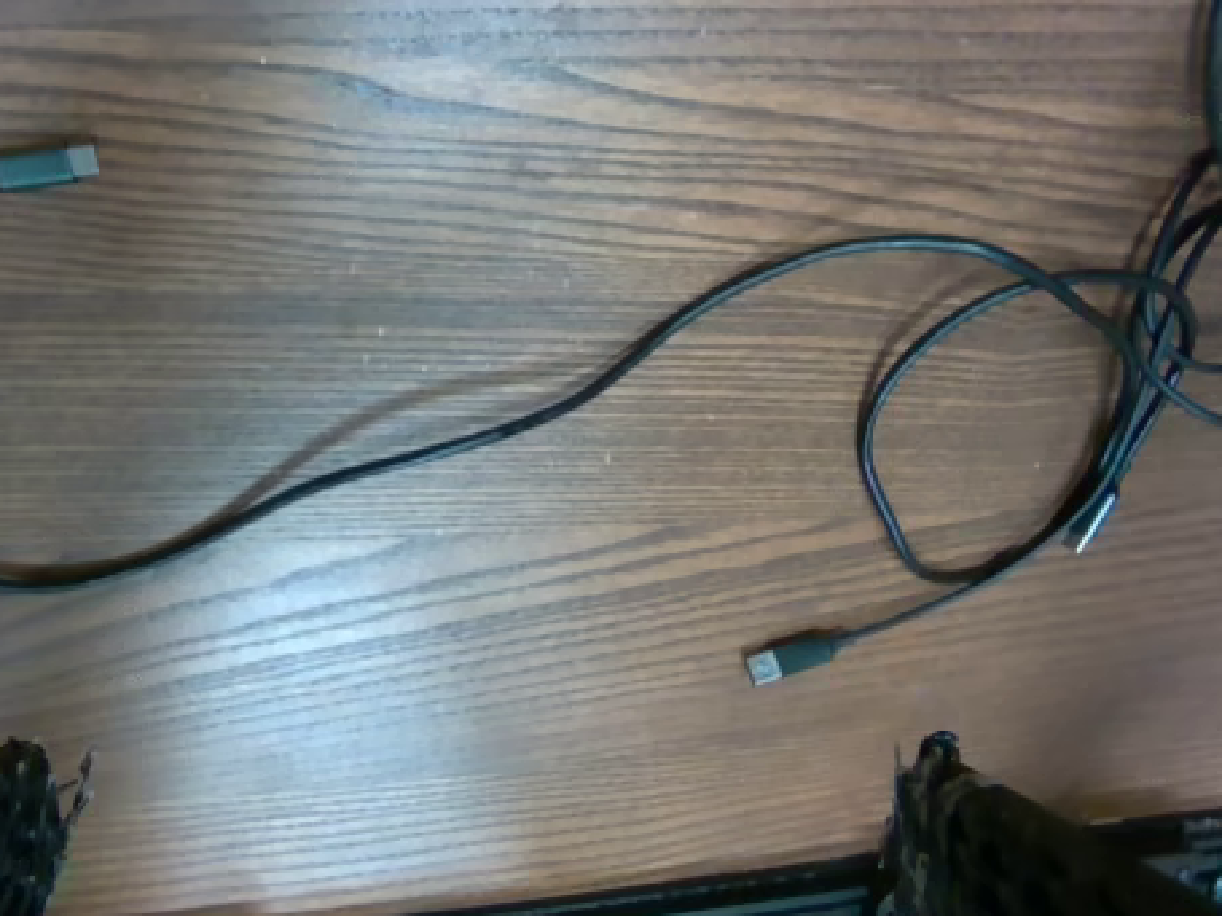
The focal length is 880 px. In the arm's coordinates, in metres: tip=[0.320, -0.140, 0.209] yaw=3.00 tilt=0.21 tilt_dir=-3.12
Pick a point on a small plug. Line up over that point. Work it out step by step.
Small plug: pixel (799, 654)
Going straight down, the gripper lands at: (349, 321)
Error right in the picture ≈ 0.188 m
Error up in the picture ≈ -0.154 m
Picture right, in the arm's axes = (cos(yaw), sin(yaw)) = (cos(3.00), sin(3.00)) = (-0.990, 0.141)
Picture up, in the arm's axes = (-sin(yaw), cos(yaw)) = (-0.141, -0.990)
Move = error right × picture right + error up × picture up = 0.188 × (-0.990, 0.141) + (-0.154) × (-0.141, -0.990) = (-0.164, 0.179) m
Goal = tip + move = (0.320, -0.140) + (-0.164, 0.179) = (0.156, 0.039) m
Distance to move = √((-0.164)² + 0.179²) = 0.243 m
Lined up before the move (within 0.02 m)? 0.243 ≥ 0.02, so no
